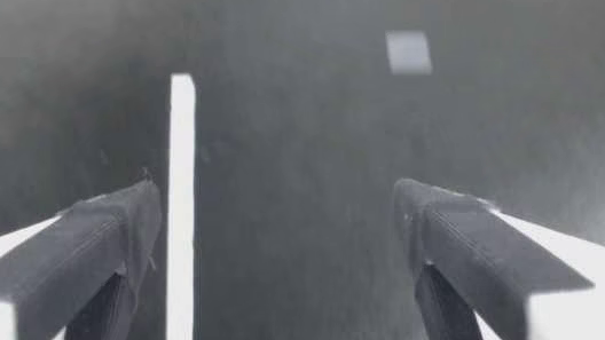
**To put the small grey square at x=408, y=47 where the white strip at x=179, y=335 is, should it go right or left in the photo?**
left

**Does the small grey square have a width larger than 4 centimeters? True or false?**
false

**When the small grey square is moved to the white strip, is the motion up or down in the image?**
down

